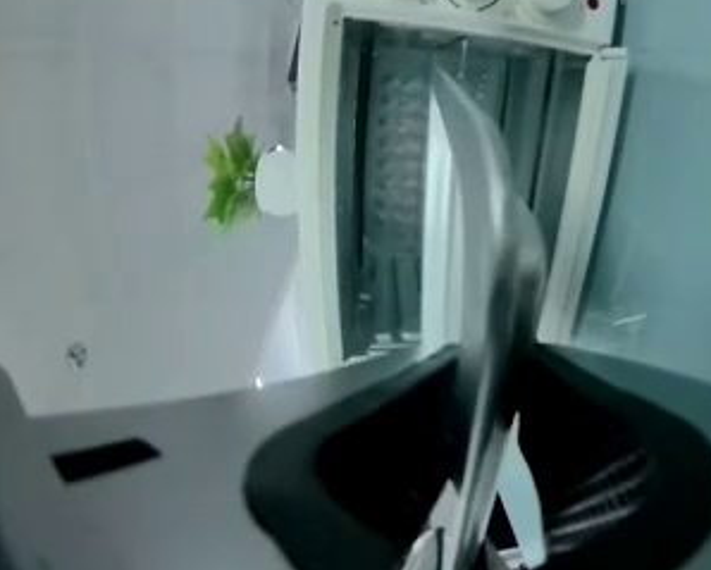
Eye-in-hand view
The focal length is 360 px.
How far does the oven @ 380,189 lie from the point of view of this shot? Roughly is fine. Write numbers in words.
five hundred twenty-two millimetres
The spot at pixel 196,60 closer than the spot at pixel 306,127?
no
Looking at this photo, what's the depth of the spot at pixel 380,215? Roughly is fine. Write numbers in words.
five hundred forty-three millimetres
